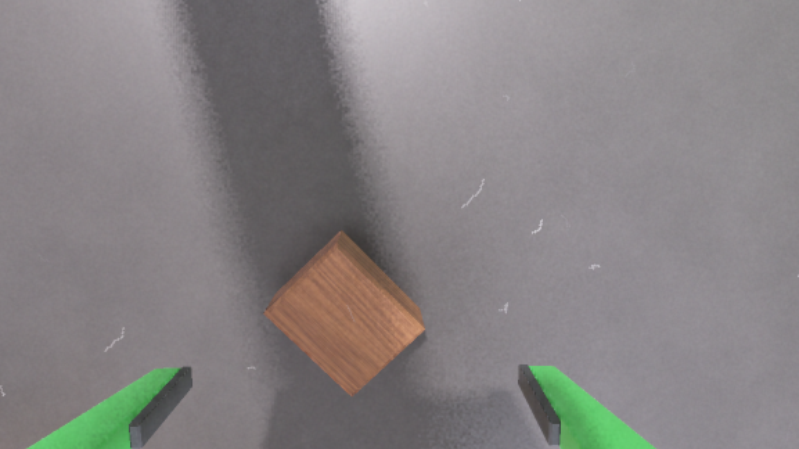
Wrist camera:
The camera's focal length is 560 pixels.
Input: How far would my fingertips travel in a straight line to get to the block at (345,313), in m? Digits only.
Output: 0.072
